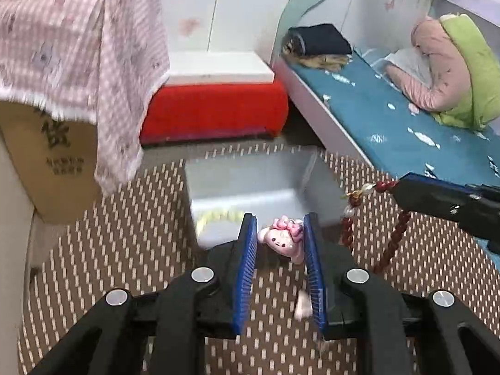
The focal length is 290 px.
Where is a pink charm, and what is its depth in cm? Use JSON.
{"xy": [284, 235], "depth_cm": 12.4}
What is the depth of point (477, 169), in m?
1.074
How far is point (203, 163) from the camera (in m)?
0.261
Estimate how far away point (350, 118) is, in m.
1.122
